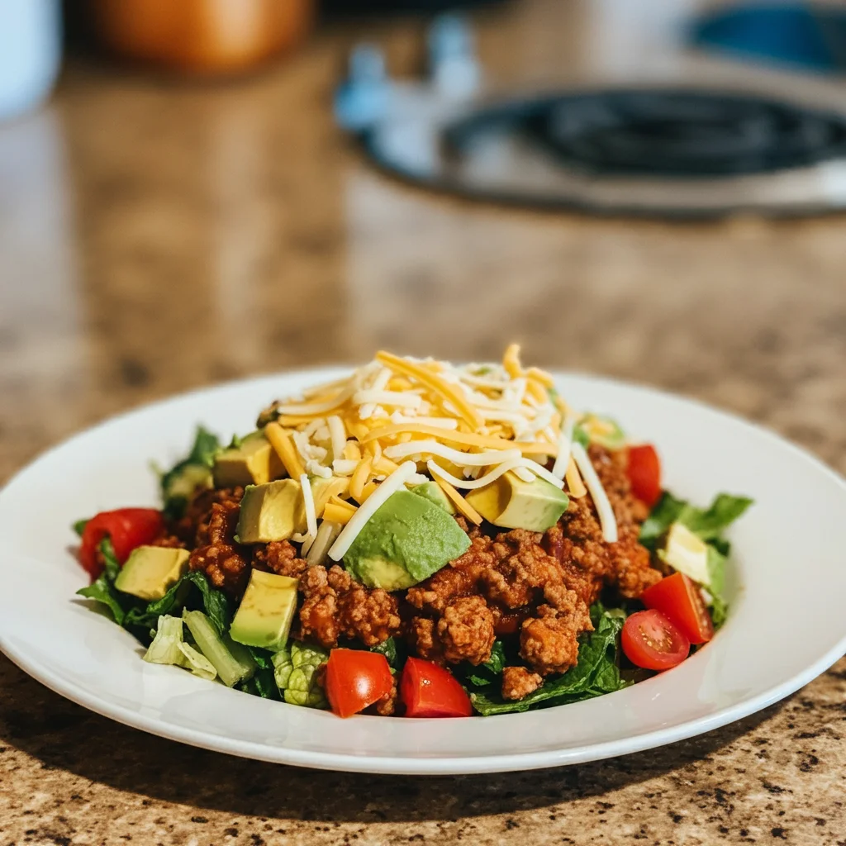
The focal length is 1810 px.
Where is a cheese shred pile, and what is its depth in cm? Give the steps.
Position in the image: (428, 438)
Edges: (271, 444), (572, 430)
Size in the image = √((572 − 271)² + (444 − 430)²) = 301 px
Physical size ≈ 9.9 cm
Depth = focal length × physical size ÷ size in the image = 1810 × 9.9 ÷ 301 = 59.5 cm
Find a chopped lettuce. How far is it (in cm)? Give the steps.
Position in the image: (573, 679)
Edges: (482, 715), (624, 620)
Size in the image = √((624 − 482)² + (715 − 620)²) = 171 px
Physical size ≈ 5.3 cm
Depth = focal length × physical size ÷ size in the image = 1810 × 5.3 ÷ 171 = 56.1 cm
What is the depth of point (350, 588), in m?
0.566
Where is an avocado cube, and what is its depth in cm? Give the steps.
Position in the image: (404, 542)
Edges: (347, 567), (455, 522)
Size in the image = √((455 − 347)² + (567 − 522)²) = 117 px
Physical size ≈ 3.7 cm
Depth = focal length × physical size ÷ size in the image = 1810 × 3.7 ÷ 117 = 57.2 cm
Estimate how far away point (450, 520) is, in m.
0.569
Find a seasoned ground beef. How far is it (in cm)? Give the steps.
Position in the image: (457, 591)
Edges: (159, 544), (660, 577)
Size in the image = √((660 − 159)² + (577 − 544)²) = 502 px
Physical size ≈ 16.0 cm
Depth = focal length × physical size ÷ size in the image = 1810 × 16.0 ÷ 502 = 57.7 cm
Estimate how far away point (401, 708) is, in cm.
54.9
